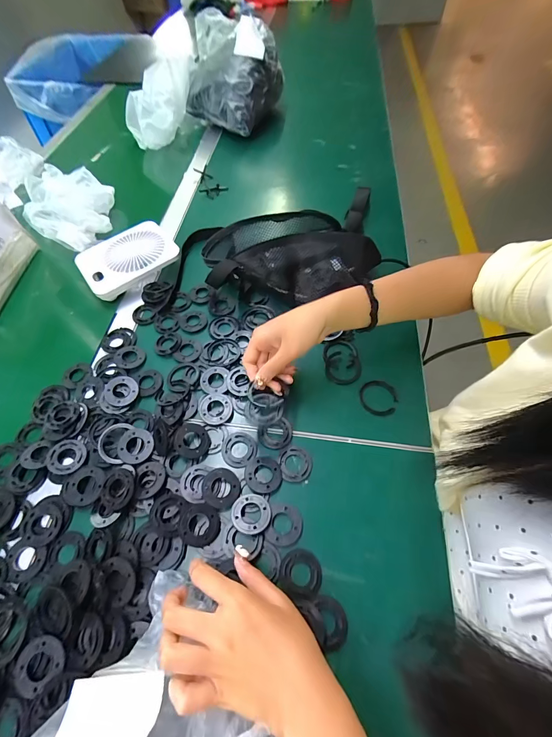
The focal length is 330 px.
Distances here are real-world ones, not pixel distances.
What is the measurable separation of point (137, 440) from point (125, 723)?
25.3 cm

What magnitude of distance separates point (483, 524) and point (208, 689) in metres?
0.246

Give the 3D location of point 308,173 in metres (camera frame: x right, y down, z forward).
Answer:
(0.076, -0.473, 0.803)

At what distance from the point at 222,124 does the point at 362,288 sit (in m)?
0.761

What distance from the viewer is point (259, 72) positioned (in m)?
0.833

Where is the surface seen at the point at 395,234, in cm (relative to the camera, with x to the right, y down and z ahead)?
(22.8, -25.9, 64.6)

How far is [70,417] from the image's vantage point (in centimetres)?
41.7

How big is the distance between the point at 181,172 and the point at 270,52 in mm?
366

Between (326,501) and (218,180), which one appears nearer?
(326,501)

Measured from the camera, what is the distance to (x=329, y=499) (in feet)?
1.260

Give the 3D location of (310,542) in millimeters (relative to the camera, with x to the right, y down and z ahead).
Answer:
(36, 192, 358)

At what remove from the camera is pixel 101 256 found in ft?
1.867

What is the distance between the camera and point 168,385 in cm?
46.0

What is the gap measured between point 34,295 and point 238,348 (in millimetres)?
459

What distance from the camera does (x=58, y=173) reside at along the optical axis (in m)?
0.650

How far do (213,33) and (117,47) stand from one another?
88.1cm

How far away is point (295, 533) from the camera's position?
0.362m

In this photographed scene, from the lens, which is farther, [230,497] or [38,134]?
[38,134]

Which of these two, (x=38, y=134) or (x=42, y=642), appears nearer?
(x=42, y=642)

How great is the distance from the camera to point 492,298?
1.213 ft

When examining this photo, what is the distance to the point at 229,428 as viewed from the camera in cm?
42.9

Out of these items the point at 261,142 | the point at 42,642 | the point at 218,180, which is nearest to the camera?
the point at 42,642

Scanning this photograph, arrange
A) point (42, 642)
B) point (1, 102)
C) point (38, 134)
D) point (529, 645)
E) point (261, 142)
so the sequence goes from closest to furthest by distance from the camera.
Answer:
1. point (529, 645)
2. point (42, 642)
3. point (261, 142)
4. point (1, 102)
5. point (38, 134)
